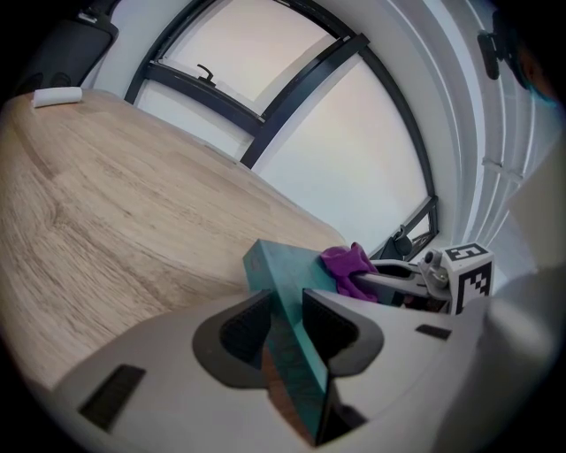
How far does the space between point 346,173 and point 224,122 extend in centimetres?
82.3

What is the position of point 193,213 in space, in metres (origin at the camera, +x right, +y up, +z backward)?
(-0.109, 0.014, -0.142)

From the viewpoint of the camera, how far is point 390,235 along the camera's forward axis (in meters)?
1.283

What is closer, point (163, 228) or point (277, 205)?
point (163, 228)

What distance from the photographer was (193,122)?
1.765ft

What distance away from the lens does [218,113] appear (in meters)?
0.526

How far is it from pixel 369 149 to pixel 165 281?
1.119 metres

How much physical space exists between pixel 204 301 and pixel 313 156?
0.869m

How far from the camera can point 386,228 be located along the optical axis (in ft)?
3.958

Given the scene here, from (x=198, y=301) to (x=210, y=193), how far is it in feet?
0.537

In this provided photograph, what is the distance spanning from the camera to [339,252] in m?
0.165

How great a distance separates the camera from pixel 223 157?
358mm

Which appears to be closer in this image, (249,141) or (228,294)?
(228,294)

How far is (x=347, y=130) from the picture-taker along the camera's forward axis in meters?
0.683

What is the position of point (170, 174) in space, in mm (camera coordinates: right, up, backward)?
(-167, 75, -155)

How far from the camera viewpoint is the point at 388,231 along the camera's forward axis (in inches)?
48.52

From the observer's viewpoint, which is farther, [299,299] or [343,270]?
[343,270]
